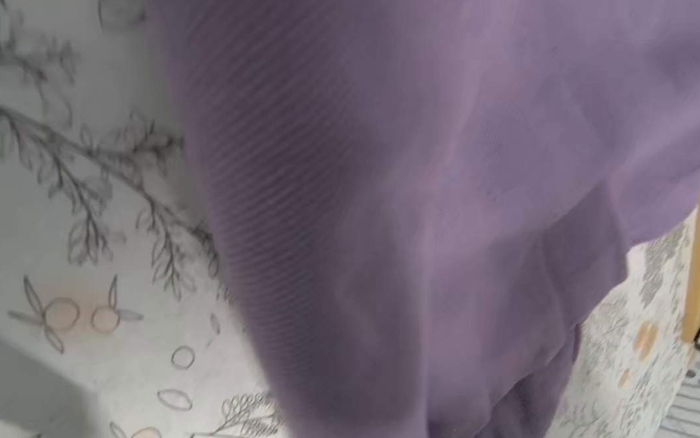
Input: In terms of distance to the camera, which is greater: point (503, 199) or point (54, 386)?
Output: point (503, 199)
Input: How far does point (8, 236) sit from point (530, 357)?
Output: approximately 198 millimetres
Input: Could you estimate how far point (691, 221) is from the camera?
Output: approximately 445 millimetres
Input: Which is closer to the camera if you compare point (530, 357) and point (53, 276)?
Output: point (53, 276)
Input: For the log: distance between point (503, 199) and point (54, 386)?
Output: approximately 134 millimetres
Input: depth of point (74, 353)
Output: approximately 88 millimetres
